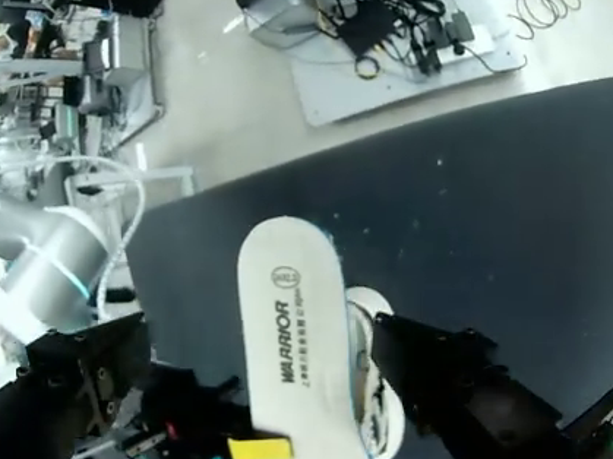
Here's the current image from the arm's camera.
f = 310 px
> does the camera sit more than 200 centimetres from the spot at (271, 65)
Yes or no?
No.
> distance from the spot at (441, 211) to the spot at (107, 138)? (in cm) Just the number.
241.6
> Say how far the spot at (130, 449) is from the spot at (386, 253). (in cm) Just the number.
28.9
